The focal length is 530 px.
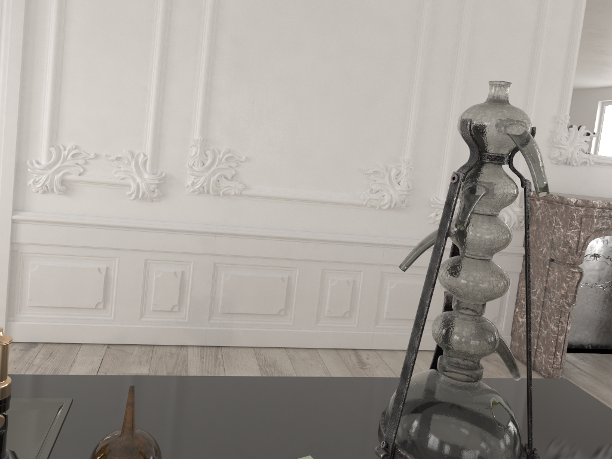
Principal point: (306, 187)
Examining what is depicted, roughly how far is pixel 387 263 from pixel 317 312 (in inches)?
23.5

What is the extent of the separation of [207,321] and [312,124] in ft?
4.83

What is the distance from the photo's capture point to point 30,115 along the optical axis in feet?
10.3

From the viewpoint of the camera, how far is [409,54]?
3588mm

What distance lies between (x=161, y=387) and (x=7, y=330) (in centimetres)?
265

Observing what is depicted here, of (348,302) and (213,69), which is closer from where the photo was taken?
(213,69)

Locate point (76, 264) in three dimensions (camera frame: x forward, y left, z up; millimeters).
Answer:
(3274, 1424, -479)

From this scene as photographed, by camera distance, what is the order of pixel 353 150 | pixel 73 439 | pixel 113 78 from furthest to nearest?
1. pixel 353 150
2. pixel 113 78
3. pixel 73 439

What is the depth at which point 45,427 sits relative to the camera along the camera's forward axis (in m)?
0.91

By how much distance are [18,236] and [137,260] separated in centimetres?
70

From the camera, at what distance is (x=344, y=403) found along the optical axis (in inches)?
43.5

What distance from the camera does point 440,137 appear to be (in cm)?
371

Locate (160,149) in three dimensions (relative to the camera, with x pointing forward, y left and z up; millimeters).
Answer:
(3308, 911, 235)

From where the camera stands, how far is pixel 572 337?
14.0 ft

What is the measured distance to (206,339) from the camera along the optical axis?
3.48 metres

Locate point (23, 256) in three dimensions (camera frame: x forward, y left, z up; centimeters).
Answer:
(320, 171, -42)

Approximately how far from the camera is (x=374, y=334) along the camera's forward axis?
3.73 m

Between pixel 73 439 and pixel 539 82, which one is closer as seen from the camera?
pixel 73 439

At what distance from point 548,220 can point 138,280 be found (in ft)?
9.19

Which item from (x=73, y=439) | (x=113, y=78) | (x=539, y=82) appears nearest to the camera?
(x=73, y=439)

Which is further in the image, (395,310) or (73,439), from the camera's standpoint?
(395,310)

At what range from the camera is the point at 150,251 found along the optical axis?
3355 mm

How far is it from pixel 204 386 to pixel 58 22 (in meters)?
2.70
